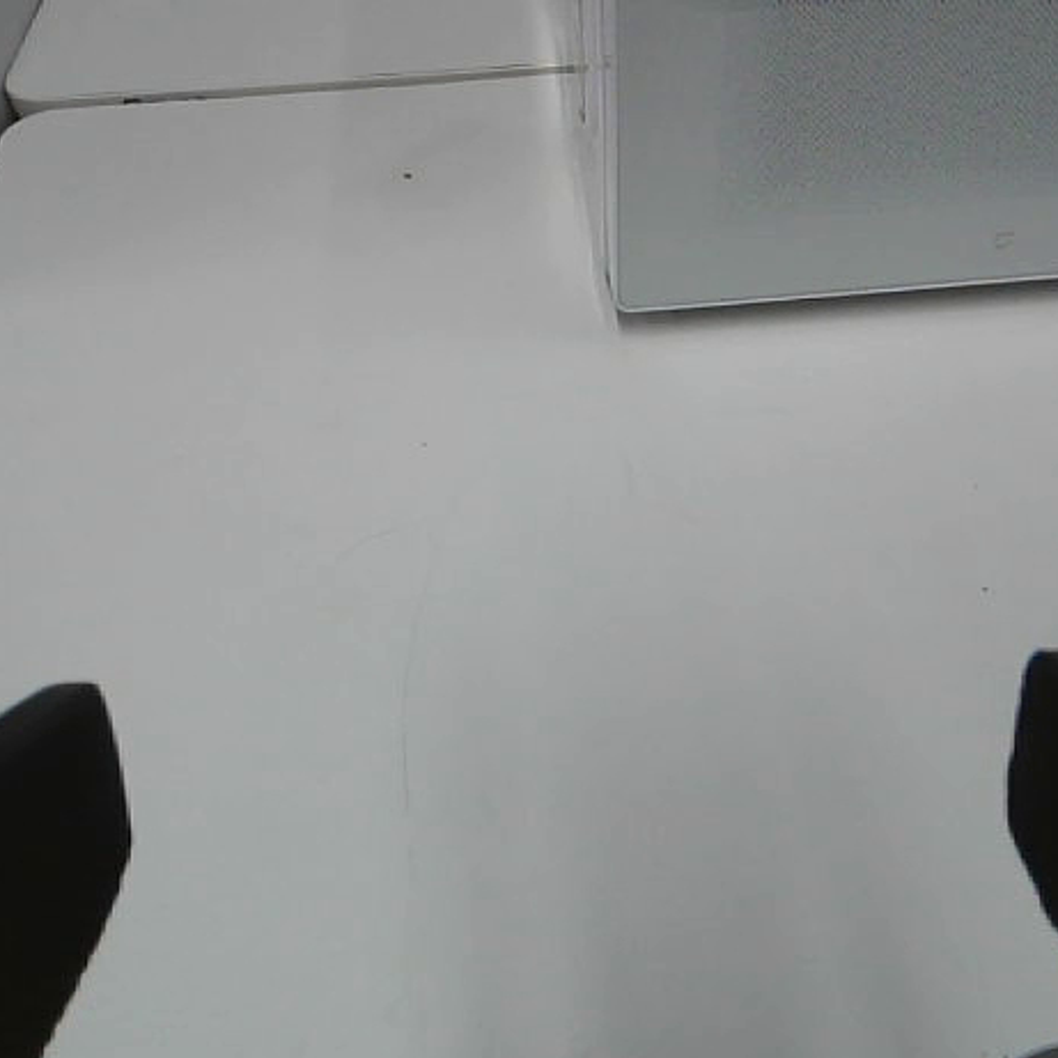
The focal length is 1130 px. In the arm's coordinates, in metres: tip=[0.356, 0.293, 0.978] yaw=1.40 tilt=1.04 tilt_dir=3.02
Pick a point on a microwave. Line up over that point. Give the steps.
Microwave: pixel (786, 148)
Spot straight below the gripper: below the picture
Offset right in the picture ≈ 0.077 m
Offset up in the picture ≈ 0.351 m
Picture right, in the arm's axes = (cos(yaw), sin(yaw)) = (cos(1.40), sin(1.40)) = (0.170, 0.985)
Picture up, in the arm's axes = (-sin(yaw), cos(yaw)) = (-0.985, 0.170)
Move = offset right * picture right + offset up * picture up = 0.077 * (0.170, 0.985) + 0.351 * (-0.985, 0.170) = (-0.333, 0.136) m
Goal = tip + move = (0.356, 0.293) + (-0.333, 0.136) = (0.023, 0.429) m
Distance to move = sqrt((-0.333)^2 + 0.136^2) = 0.360 m
Lined up to begin with (within 0.02 m)? 0.360 >= 0.02, so no
